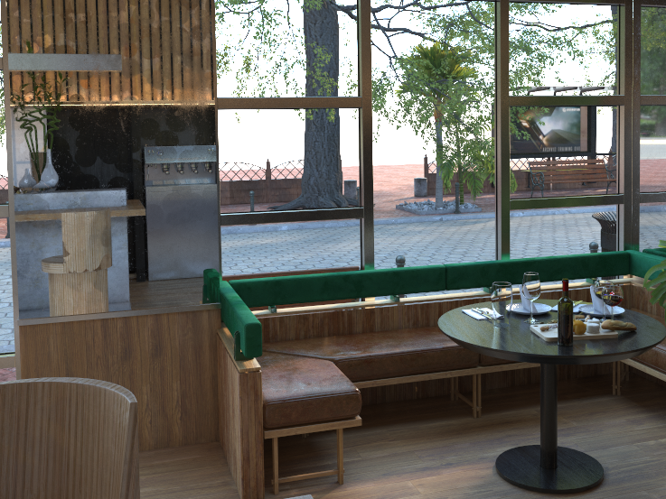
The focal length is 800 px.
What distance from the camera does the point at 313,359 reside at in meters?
4.48

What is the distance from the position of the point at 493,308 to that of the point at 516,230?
1612 millimetres

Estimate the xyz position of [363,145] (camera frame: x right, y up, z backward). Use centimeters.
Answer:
(19, 65, -501)

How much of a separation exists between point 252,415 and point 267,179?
1628mm

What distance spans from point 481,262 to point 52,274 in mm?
2604

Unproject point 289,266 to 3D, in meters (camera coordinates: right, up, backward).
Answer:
(-0.27, -0.10, -5.05)

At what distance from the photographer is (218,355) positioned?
14.8ft

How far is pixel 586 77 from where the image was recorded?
17.8 feet

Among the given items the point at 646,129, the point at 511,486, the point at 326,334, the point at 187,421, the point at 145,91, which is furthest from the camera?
the point at 646,129

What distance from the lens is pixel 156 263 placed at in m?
4.39

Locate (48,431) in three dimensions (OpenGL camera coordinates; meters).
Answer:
(-0.72, -0.46, -2.12)

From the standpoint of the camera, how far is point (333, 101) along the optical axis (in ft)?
16.1

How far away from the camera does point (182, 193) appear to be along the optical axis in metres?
4.38

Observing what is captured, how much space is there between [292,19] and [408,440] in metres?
2.57

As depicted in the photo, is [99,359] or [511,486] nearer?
[511,486]

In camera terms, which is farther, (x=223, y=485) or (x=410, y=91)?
(x=410, y=91)

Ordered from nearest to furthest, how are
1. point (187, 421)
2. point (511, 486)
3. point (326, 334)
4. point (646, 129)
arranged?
1. point (511, 486)
2. point (187, 421)
3. point (326, 334)
4. point (646, 129)

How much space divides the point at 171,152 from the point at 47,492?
248cm

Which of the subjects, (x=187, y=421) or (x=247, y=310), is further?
(x=187, y=421)

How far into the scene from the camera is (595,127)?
18.1ft

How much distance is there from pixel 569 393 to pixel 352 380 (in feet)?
5.17

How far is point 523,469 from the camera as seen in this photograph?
4.08 m

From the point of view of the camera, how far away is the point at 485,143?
5300mm
